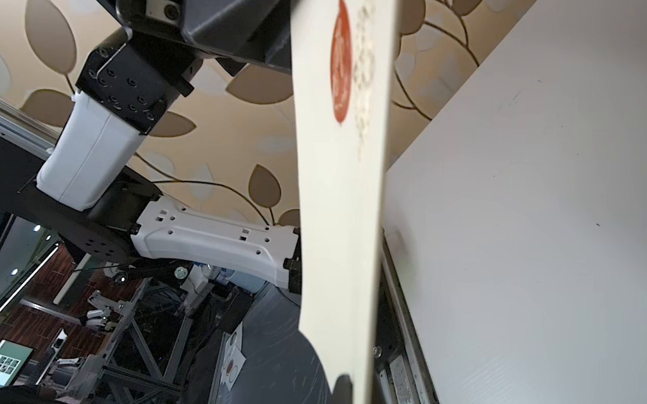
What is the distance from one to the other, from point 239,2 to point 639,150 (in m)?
0.362

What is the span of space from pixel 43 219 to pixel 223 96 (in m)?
0.371

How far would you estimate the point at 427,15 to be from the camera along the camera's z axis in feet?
2.031

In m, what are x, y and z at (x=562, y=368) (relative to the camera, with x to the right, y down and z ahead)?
(0.196, 0.127, 0.264)

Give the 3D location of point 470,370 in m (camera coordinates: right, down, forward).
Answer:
(0.149, 0.158, 0.333)

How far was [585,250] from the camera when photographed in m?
0.291

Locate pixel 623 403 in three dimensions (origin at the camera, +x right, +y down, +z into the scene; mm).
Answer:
(211, 132, 222)

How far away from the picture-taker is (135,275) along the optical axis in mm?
444

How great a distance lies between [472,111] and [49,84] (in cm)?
72.9

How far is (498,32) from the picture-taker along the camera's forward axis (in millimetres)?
635

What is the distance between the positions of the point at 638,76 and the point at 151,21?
0.440 metres

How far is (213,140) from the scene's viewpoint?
2.361ft

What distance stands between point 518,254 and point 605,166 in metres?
0.115

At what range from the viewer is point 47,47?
61.1 cm

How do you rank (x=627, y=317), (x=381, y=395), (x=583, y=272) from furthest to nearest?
(x=583, y=272) → (x=627, y=317) → (x=381, y=395)

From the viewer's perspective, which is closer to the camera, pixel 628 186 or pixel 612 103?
pixel 628 186

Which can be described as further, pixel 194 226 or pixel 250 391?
pixel 250 391

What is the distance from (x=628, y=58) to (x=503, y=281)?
10.59 inches

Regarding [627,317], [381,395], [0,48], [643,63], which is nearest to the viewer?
[381,395]

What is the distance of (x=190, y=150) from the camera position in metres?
0.727

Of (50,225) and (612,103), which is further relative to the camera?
(50,225)

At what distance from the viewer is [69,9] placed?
582 millimetres

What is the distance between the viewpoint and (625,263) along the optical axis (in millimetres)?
260
